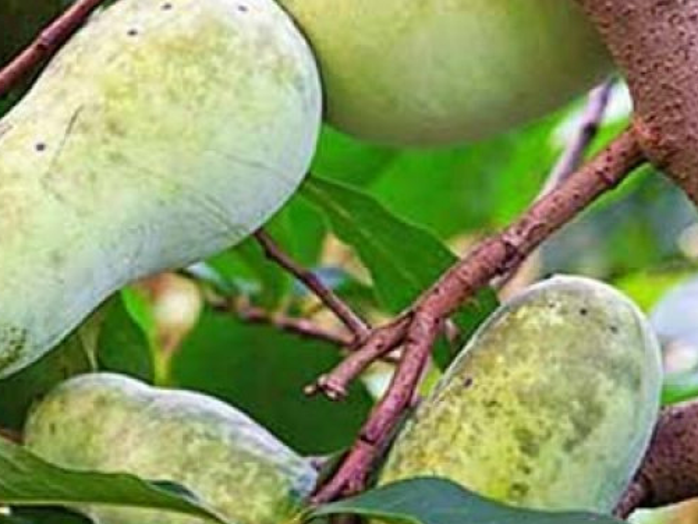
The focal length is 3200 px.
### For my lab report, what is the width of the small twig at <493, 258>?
0.9 centimetres.

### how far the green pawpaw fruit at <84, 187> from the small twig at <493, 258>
9.6 centimetres.

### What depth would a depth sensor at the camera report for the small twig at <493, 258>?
72.2 centimetres.

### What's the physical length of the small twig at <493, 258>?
9.1 centimetres.

